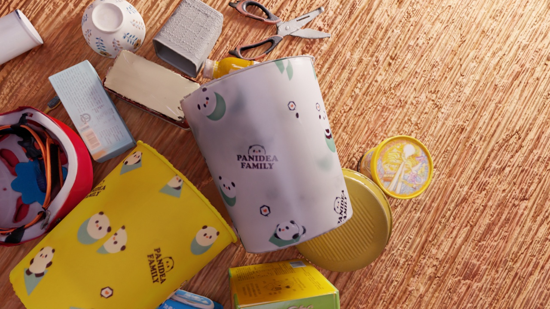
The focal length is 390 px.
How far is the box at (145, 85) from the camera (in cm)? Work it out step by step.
Opposite edges: (103, 85), (189, 126)
Actual size: about 17.2 cm
Size in the image = sqrt((189 - 103)^2 + (126 - 85)^2) = 95 px
Depth = focal length * actual size / size in the image = 390 * 17.2 / 95 = 70.6 cm
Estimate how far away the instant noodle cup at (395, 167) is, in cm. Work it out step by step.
Opposite edges: (368, 150), (421, 193)
Actual size: about 13.4 cm
Size in the image = sqrt((421 - 368)^2 + (193 - 150)^2) = 68 px
Depth = focal length * actual size / size in the image = 390 * 13.4 / 68 = 76.9 cm
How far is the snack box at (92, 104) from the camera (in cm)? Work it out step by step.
Opposite edges: (68, 67), (117, 156)
Actual size: about 18.5 cm
Size in the image = sqrt((117 - 68)^2 + (156 - 67)^2) = 102 px
Depth = focal length * actual size / size in the image = 390 * 18.5 / 102 = 70.7 cm
